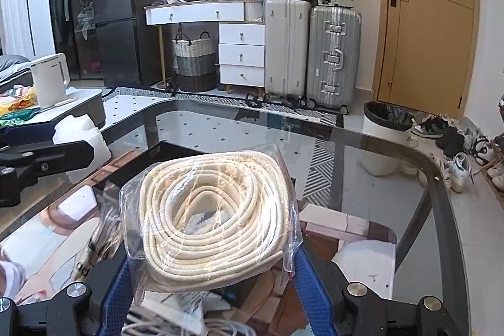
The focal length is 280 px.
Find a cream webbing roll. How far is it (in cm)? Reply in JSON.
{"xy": [244, 186], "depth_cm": 12.6}
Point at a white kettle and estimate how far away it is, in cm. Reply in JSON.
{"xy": [50, 71], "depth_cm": 97.5}
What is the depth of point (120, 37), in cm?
211.1
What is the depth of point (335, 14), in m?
1.43
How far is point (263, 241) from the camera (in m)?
0.11
